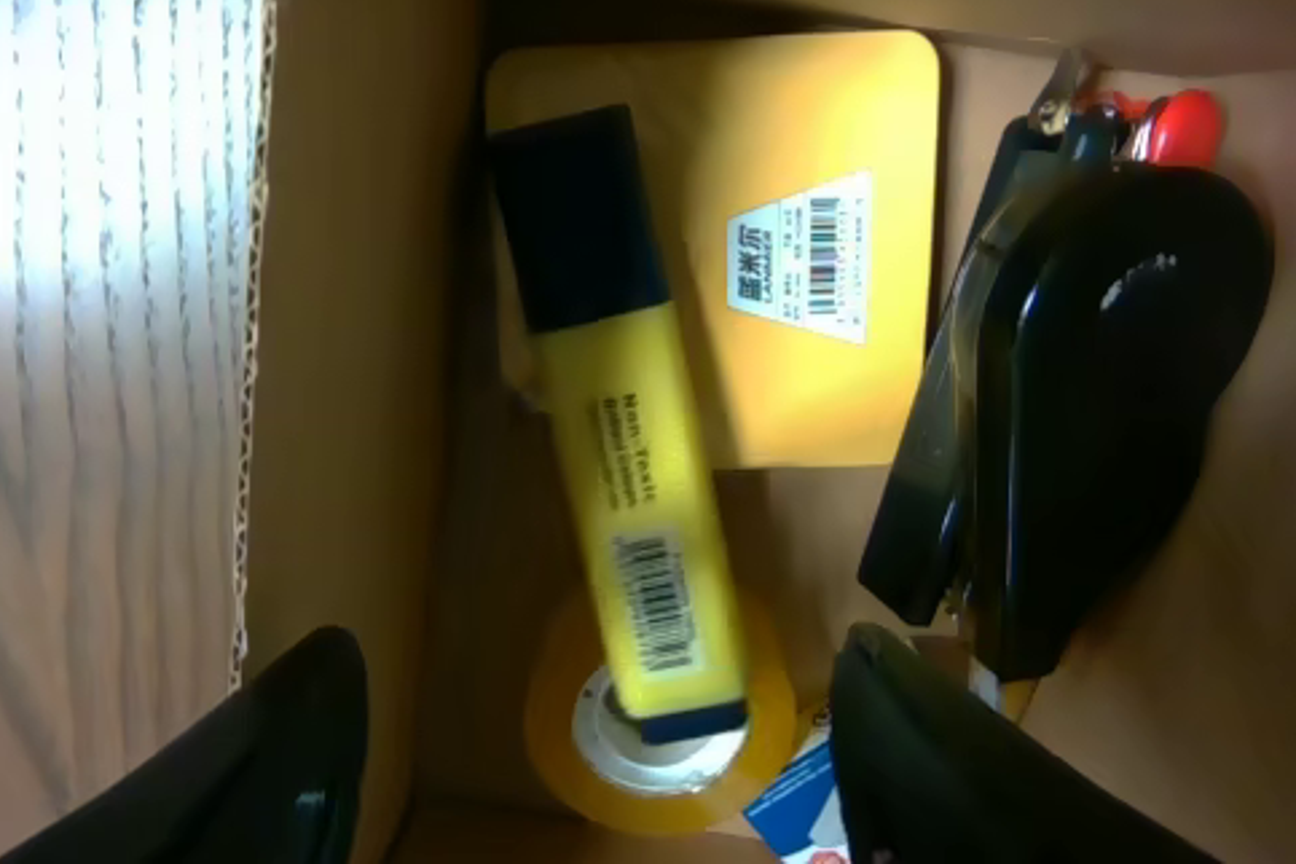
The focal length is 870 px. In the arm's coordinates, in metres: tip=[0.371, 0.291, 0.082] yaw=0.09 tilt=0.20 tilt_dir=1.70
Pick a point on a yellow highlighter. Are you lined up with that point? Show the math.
Yellow highlighter: at (613, 436)
Spot straight below the gripper: (594, 484)
Error right in the picture ~ 0.003 m
Error up in the picture ~ 0.010 m
Picture right, in the arm's axes = (cos(yaw), sin(yaw)) = (cos(0.09), sin(0.09)) = (0.996, 0.090)
Picture up, in the arm's axes = (-sin(yaw), cos(yaw)) = (-0.090, 0.996)
Move = error right * picture right + error up * picture up = 0.003 * (0.996, 0.090) + 0.010 * (-0.090, 0.996) = (0.002, 0.010) m
New position = tip + move = (0.371, 0.291) + (0.002, 0.010) = (0.373, 0.301) m
Distance to move = sqrt(0.002**2 + 0.010**2) = 0.010 m
Lined up (within 0.02 m)? 0.010 < 0.02, so yes
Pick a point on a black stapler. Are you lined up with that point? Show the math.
Black stapler: at (1082, 409)
Spot straight below the gripper: (594, 484)
Error right in the picture ~ 0.073 m
Error up in the picture ~ 0.022 m
Picture right, in the arm's axes = (cos(yaw), sin(yaw)) = (cos(0.09), sin(0.09)) = (0.996, 0.090)
Picture up, in the arm's axes = (-sin(yaw), cos(yaw)) = (-0.090, 0.996)
Move = error right * picture right + error up * picture up = 0.073 * (0.996, 0.090) + 0.022 * (-0.090, 0.996) = (0.071, 0.028) m
New position = tip + move = (0.371, 0.291) + (0.071, 0.028) = (0.442, 0.319) m
Distance to move = sqrt(0.071**2 + 0.028**2) = 0.076 m
Lined up (within 0.02 m)? 0.076 >= 0.02, so no
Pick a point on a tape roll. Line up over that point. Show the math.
Tape roll: at (570, 771)
Spot straight below the gripper: (594, 484)
Error right in the picture ~ -0.005 m
Error up in the picture ~ -0.066 m
Picture right, in the arm's axes = (cos(yaw), sin(yaw)) = (cos(0.09), sin(0.09)) = (0.996, 0.090)
Picture up, in the arm's axes = (-sin(yaw), cos(yaw)) = (-0.090, 0.996)
Move = error right * picture right + error up * picture up = -0.005 * (0.996, 0.090) + (-0.066) * (-0.090, 0.996) = (0.001, -0.066) m
New position = tip + move = (0.371, 0.291) + (0.001, -0.066) = (0.372, 0.225) m
Distance to move = sqrt(0.001**2 + (-0.066)**2) = 0.066 m
Lined up to begin with (within 0.02 m)? 0.066 >= 0.02, so no
